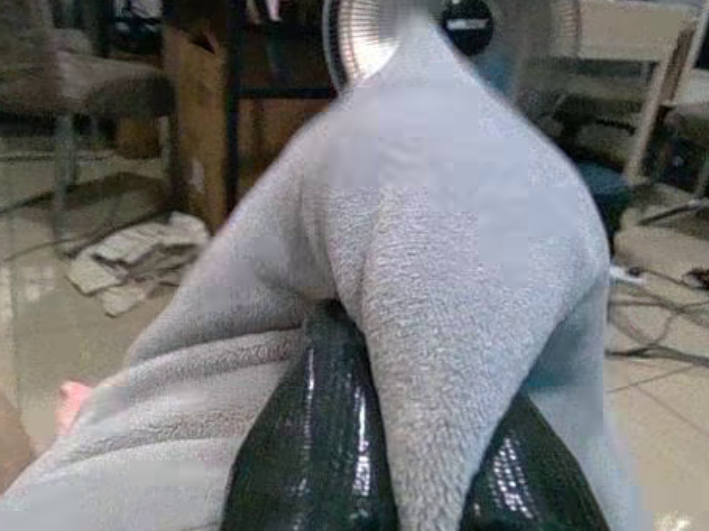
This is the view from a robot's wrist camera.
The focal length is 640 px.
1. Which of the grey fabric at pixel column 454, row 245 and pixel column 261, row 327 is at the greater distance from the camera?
pixel column 261, row 327
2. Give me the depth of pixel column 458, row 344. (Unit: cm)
about 6.6cm
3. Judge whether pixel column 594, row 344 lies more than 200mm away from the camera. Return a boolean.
false
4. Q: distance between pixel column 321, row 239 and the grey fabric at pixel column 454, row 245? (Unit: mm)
about 25mm
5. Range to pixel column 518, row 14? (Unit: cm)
about 105.7cm
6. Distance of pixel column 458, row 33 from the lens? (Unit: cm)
about 100.3cm
